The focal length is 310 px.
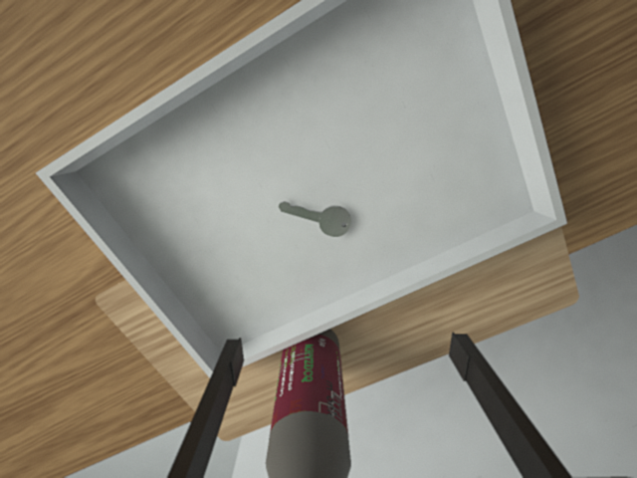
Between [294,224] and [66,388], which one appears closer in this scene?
[294,224]

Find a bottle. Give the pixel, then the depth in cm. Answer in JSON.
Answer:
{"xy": [310, 412], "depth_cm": 18.8}

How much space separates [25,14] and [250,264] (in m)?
0.21

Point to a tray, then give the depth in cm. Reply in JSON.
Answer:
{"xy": [318, 138], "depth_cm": 21.5}

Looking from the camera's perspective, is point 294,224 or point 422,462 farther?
point 422,462

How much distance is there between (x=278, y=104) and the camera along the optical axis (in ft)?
0.68

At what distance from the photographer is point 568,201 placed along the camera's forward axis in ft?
0.77

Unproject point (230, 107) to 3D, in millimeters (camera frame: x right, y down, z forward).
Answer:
(-60, -90, 208)

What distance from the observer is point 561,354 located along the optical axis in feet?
1.80

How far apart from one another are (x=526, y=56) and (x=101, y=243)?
316mm

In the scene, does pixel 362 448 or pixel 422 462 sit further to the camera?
pixel 362 448

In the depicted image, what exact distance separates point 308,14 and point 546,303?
0.29m

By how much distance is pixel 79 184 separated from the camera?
0.22 metres

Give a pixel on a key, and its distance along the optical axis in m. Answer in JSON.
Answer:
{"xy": [324, 218], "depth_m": 0.233}

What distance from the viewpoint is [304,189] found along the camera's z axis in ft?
0.75

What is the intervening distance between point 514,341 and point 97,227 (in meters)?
0.71

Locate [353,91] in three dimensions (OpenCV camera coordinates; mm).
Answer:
(24, -99, 205)

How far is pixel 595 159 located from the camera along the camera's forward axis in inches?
8.83

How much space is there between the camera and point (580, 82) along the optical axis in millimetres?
206

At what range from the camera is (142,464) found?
152.5cm
